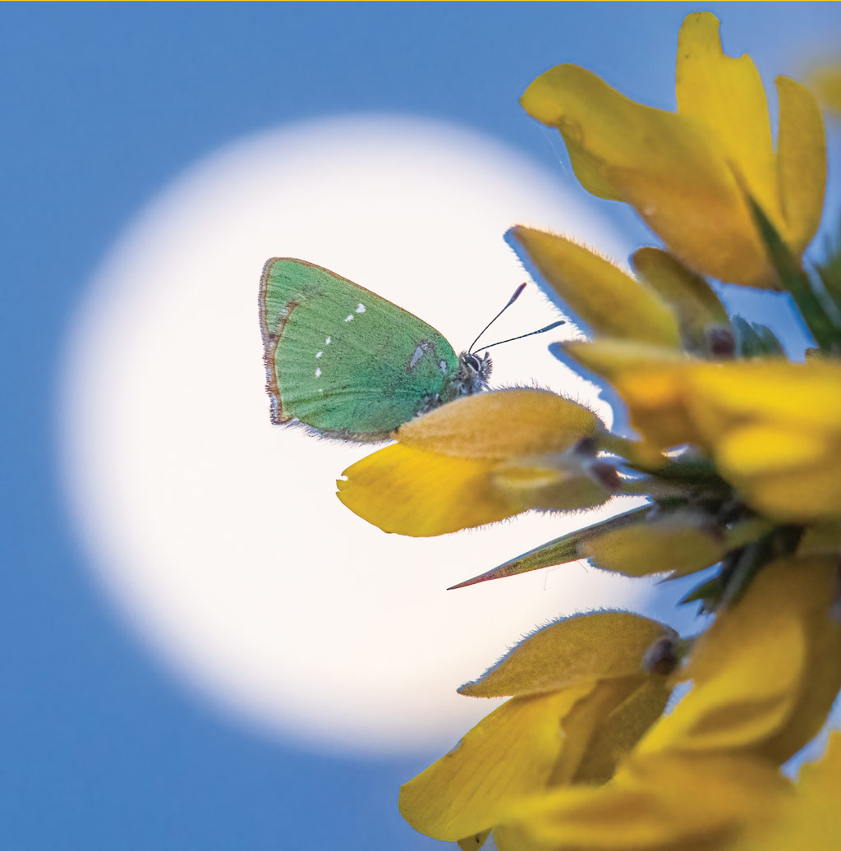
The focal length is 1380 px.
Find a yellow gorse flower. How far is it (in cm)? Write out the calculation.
Pixel: (697, 155)
Endpoints: (536, 80), (820, 211)
Size in pixels = √((820 − 536)² + (211 − 80)²) = 313 px
Physical size ≈ 2.1 cm
Distance from the camera = focal length × physical size ÷ size in pixels = 1380 × 2.1 ÷ 313 = 9.3 cm
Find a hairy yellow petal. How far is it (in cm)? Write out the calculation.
Pixel: (571, 655)
Endpoints: (459, 690), (668, 627)
Size in pixels = √((668 − 459)² + (690 − 627)²) = 218 px
Physical size ≈ 1.5 cm
Distance from the camera = focal length × physical size ÷ size in pixels = 1380 × 1.5 ÷ 218 = 9.5 cm
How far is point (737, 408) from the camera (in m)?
0.075
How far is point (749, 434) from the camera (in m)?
0.075
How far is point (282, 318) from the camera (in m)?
0.135
